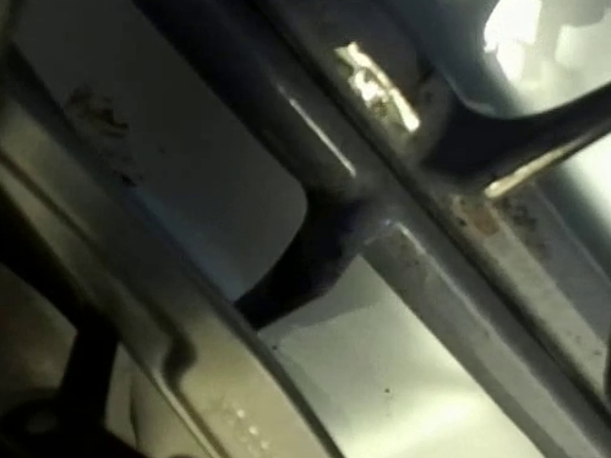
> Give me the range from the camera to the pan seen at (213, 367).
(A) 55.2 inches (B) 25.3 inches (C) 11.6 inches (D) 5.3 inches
D
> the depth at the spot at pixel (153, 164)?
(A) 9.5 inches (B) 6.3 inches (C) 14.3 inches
A
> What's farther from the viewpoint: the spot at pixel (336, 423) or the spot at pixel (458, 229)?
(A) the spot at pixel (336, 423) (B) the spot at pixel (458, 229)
A
